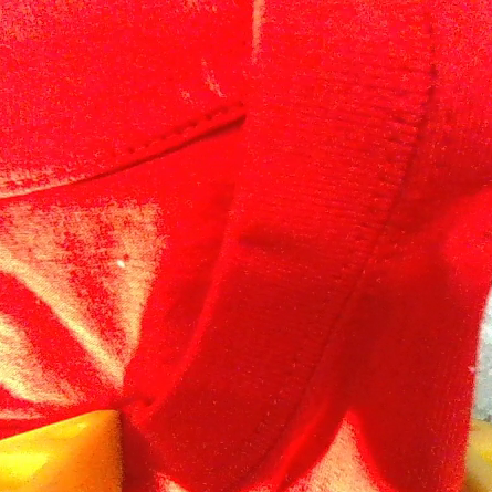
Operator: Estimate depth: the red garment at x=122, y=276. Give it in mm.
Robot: 85 millimetres.
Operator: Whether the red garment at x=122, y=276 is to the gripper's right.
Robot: No.
